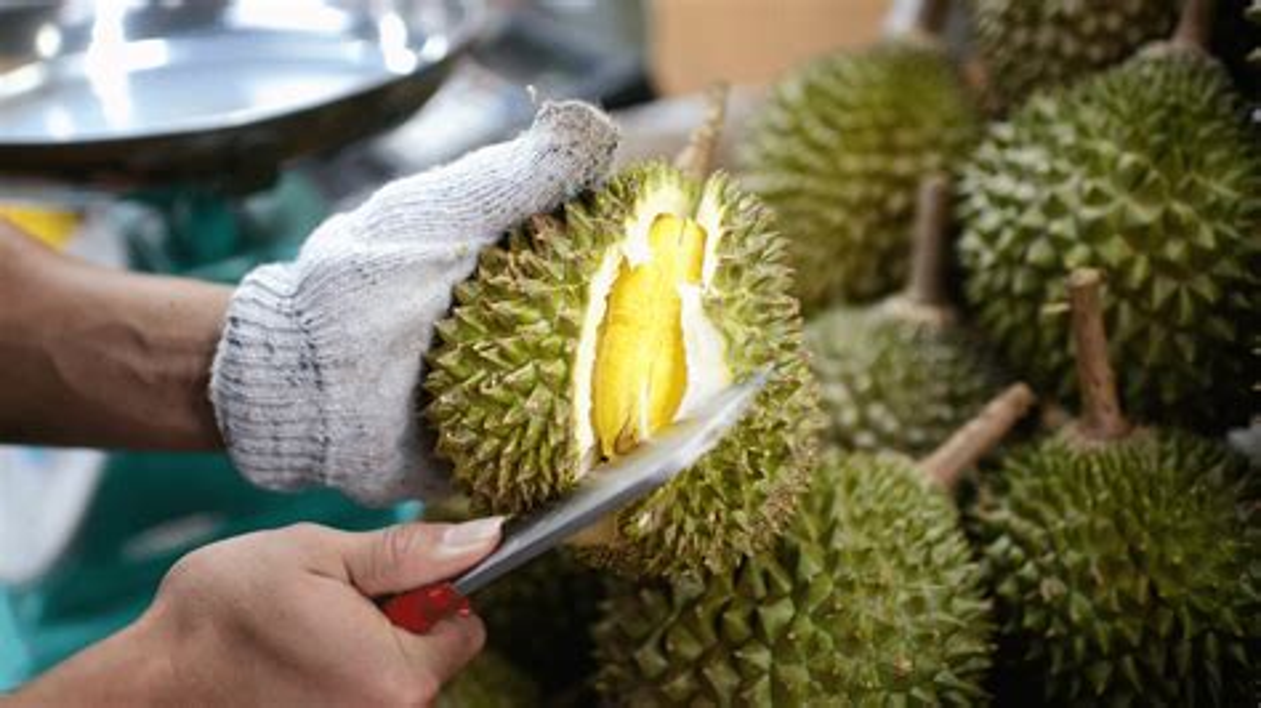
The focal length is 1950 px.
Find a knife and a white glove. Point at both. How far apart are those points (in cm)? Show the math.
Knife: pixel (583, 504), depth ~ 65.3 cm
White glove: pixel (381, 312), depth ~ 71.6 cm
Offset across the image ~ 10.0 cm
Depth offset = 71.6 - 65.3 = 6.3 cm
Distance = sqrt(offset across the image**2 + depth offset**2) = sqrt(10.0**2 + 6.3**2) = 11.8 cm
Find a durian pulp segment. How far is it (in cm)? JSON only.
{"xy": [650, 326], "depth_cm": 69.1}
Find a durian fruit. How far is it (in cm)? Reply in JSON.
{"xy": [634, 363], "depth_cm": 69.0}
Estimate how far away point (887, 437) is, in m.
0.922
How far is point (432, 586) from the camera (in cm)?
65.2
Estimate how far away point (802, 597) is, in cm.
75.7
